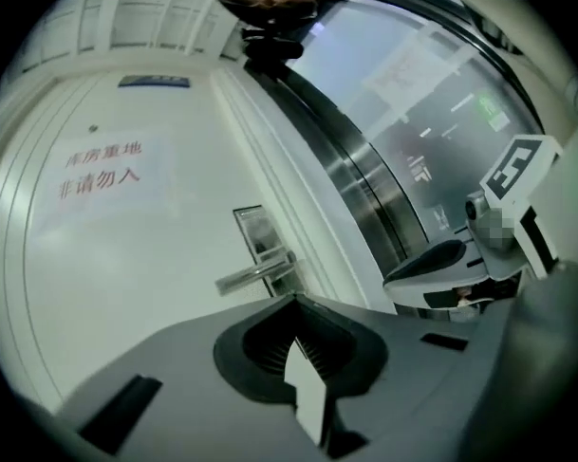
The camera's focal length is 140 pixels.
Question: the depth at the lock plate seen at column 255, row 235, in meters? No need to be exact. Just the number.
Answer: 0.28

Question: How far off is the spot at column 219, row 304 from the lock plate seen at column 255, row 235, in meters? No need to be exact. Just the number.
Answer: 0.14

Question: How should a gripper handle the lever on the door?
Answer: Grip the lever securely and turn it gently, without forcing it if it resists.

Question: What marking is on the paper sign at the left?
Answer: It has two lines of red Chinese characters on a pale background.

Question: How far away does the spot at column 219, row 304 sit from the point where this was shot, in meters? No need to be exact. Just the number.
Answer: 0.20

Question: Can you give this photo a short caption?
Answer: Robot facing a closed white door

